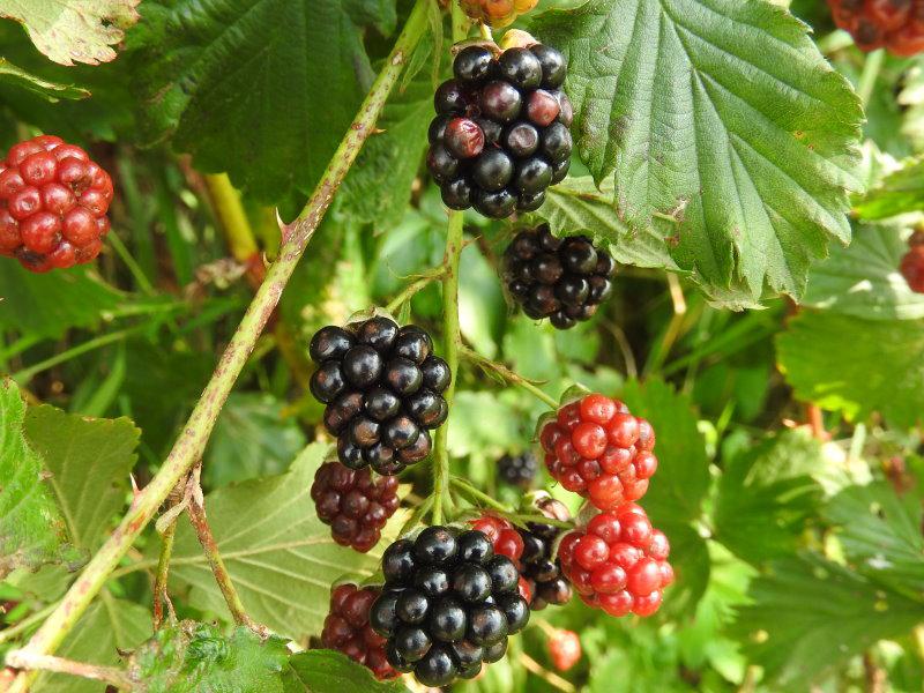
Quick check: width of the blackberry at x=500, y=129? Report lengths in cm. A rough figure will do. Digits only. 2
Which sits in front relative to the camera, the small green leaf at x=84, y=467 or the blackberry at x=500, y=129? blackberry
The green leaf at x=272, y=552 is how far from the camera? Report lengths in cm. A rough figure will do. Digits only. 21
